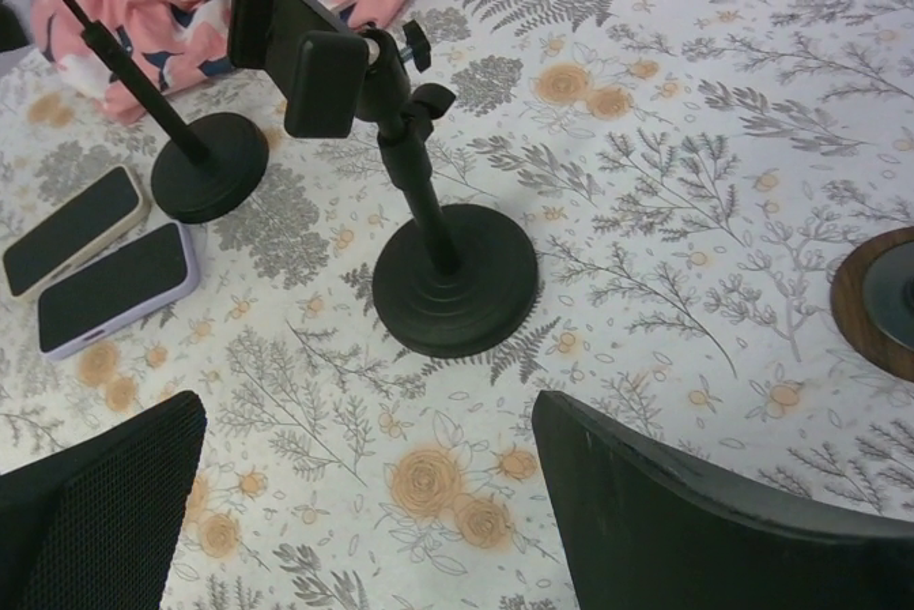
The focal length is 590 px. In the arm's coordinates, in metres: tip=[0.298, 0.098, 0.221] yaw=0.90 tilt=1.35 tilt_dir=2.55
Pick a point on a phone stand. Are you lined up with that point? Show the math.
Phone stand: at (208, 169)
Spot straight below the gripper: (491, 526)
Offset right in the picture: about -0.212 m
Offset up in the picture: about 0.301 m
Picture right, in the arm's axes = (cos(yaw), sin(yaw)) = (cos(0.90), sin(0.90)) = (0.622, 0.783)
Picture up, in the arm's axes = (-sin(yaw), cos(yaw)) = (-0.783, 0.622)
Move = offset right * picture right + offset up * picture up = -0.212 * (0.622, 0.783) + 0.301 * (-0.783, 0.622) = (-0.368, 0.021) m
Target = tip + move = (0.298, 0.098) + (-0.368, 0.021) = (-0.070, 0.119) m
Length of the move = sqrt((-0.368)^2 + 0.021^2) = 0.369 m
Lined up (within 0.02 m)? 0.369 >= 0.02, so no
